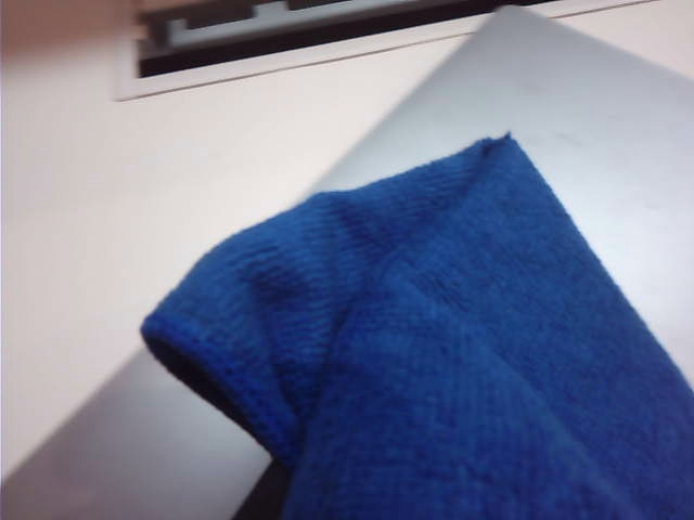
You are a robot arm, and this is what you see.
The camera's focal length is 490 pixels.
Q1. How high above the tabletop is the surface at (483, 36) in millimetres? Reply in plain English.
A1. Its height is 22 mm.

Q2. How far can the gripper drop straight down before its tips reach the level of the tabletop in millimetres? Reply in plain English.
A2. I'd estimate 88 mm.

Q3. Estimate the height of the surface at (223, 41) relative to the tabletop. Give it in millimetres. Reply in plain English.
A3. It's 0 mm up.

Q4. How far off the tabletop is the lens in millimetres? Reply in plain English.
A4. It's 188 mm up.

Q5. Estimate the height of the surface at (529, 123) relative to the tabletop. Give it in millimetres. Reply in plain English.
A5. It's 22 mm up.

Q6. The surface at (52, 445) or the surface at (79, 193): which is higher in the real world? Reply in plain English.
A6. The surface at (52, 445) is higher.

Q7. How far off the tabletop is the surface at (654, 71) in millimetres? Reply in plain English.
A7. Its height is 22 mm.

